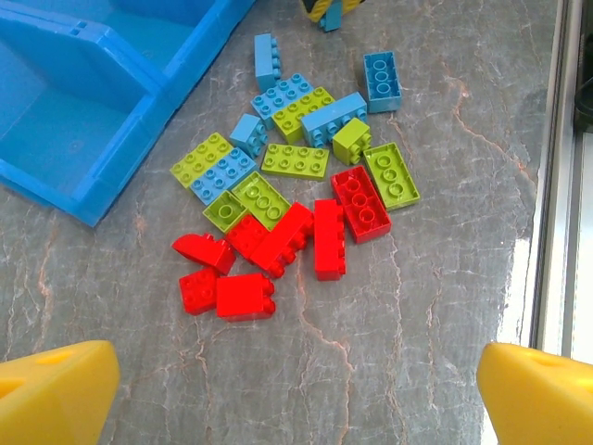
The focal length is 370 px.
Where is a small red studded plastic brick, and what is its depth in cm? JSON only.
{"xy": [200, 249], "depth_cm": 31.5}
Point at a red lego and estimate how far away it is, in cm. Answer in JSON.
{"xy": [367, 217], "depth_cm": 32.1}
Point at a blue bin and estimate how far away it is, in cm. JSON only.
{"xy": [97, 73], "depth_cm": 37.8}
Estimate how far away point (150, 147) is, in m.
0.411
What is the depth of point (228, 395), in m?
0.293
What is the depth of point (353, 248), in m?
0.326
